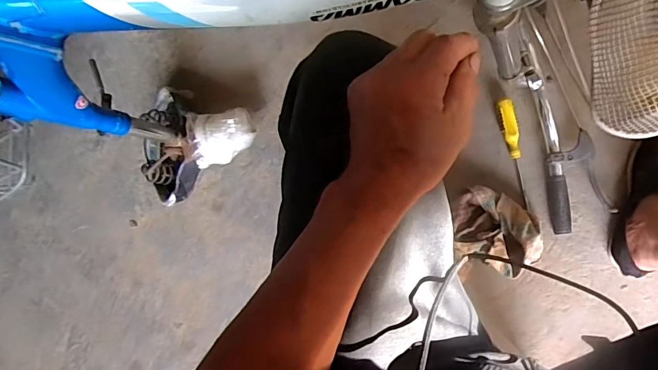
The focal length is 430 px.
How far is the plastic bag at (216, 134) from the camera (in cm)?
73.6
